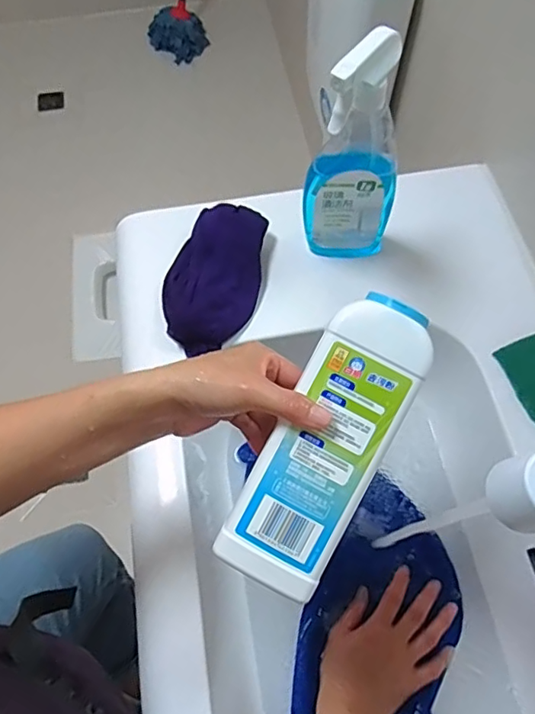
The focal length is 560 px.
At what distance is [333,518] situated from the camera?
1.243 feet

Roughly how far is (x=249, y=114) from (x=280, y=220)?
1.873 metres

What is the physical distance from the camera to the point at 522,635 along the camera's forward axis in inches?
21.59

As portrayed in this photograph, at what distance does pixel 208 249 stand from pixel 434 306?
0.881 ft

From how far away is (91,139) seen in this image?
7.104 feet

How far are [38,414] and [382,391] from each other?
23.3 cm

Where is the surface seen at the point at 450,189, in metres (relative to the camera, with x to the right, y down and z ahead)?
(0.229, -0.209, 0.693)

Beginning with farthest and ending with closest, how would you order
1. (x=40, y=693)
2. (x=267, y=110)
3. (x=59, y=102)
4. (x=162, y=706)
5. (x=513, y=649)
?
(x=267, y=110) → (x=59, y=102) → (x=513, y=649) → (x=162, y=706) → (x=40, y=693)

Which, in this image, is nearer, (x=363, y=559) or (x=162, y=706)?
(x=162, y=706)

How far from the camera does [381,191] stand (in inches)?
22.73

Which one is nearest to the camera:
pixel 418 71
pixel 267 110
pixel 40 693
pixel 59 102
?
pixel 40 693

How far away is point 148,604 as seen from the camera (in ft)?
1.670

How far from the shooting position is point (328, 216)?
612 millimetres

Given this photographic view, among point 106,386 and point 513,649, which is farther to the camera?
point 513,649

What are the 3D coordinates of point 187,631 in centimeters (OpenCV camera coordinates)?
(-7.1, 24.2, 48.8)

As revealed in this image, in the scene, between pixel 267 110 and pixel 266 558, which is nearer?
pixel 266 558

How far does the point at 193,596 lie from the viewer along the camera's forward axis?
0.501 meters

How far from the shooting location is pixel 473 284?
0.650 meters

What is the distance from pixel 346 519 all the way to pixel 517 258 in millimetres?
424

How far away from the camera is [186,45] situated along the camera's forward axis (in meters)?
1.971

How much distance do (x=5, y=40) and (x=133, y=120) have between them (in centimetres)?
51.7

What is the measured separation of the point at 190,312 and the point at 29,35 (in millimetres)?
1807

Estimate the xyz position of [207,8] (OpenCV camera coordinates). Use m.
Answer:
(-0.222, -1.291, 2.060)
